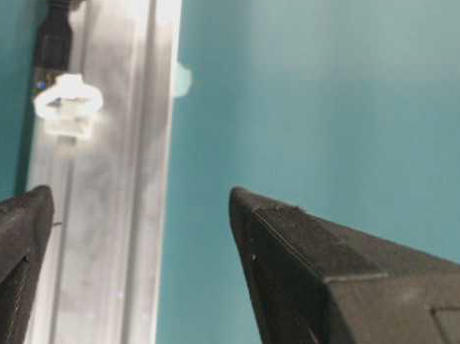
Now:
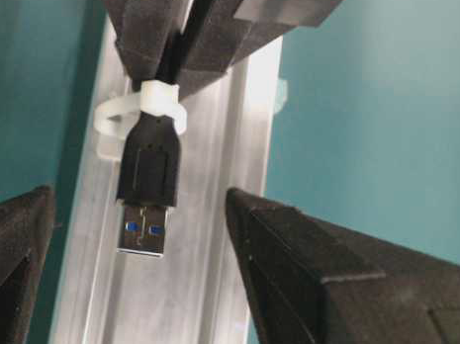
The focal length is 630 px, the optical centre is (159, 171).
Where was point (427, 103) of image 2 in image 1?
[299, 80]
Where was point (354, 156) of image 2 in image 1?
[244, 123]
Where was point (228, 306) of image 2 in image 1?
[148, 235]
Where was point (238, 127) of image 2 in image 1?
[151, 104]
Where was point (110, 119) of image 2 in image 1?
[49, 105]
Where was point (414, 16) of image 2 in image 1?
[287, 14]
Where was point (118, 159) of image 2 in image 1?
[61, 132]
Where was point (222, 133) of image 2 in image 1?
[139, 110]
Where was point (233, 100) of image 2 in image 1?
[147, 85]
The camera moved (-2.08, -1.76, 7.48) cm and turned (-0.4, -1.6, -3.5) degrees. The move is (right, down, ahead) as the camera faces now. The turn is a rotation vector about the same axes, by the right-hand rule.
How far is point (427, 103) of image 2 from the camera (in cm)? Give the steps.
Same point in image 1: (299, 80)
Lens distortion: small
With the camera's turn undone = (299, 80) rotated by (0.4, 1.6, 3.5) degrees = (323, 84)
Parallax in x = 323 - 427 = -104 px
Pixels from centre = 323 - 159 = 164 px
Depth = (focal length * move right - pixels from centre * move ahead) / parallax = (630 * (-2.08) - 164 * 7.48) / (-104) = (-1310.4 - 1226.72) / (-104) = -2537.12 / (-104) = 24.4 cm
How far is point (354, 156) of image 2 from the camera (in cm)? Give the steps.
Same point in image 1: (244, 123)
Lens distortion: small
With the camera's turn undone = (244, 123) rotated by (0.4, 1.6, 3.5) degrees = (265, 124)
Parallax in x = 265 - 354 = -89 px
Pixels from centre = 265 - 159 = 106 px
Depth = (focal length * move right - pixels from centre * move ahead) / parallax = (630 * (-2.08) - 106 * 7.48) / (-89) = (-1310.4 - 792.88) / (-89) = -2103.28 / (-89) = 23.6 cm
